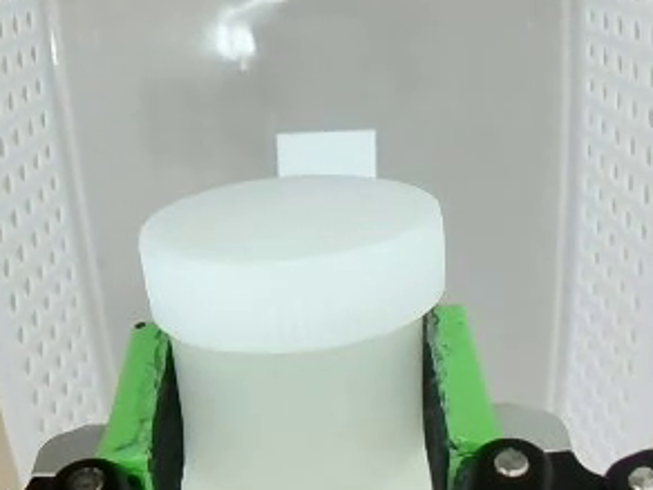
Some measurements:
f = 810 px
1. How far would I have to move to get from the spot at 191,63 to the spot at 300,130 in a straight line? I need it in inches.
1.8 inches
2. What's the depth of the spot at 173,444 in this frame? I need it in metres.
0.130 metres
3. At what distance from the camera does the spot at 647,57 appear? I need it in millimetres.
221 millimetres
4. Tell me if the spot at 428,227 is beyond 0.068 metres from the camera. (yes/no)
Yes
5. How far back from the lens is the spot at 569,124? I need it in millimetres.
287 millimetres
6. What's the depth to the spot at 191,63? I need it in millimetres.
276 millimetres
